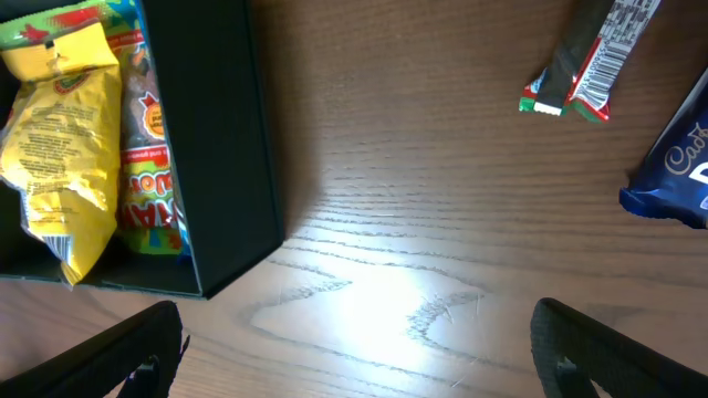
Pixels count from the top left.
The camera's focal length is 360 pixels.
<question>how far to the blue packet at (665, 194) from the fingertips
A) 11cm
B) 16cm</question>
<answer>B) 16cm</answer>
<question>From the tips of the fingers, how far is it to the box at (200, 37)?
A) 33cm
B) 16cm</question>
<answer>B) 16cm</answer>
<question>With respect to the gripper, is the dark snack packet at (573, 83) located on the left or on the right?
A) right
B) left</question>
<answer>A) right</answer>
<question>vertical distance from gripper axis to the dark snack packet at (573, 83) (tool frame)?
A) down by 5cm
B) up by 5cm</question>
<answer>B) up by 5cm</answer>
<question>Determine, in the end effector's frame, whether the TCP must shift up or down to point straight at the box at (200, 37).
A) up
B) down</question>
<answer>A) up</answer>
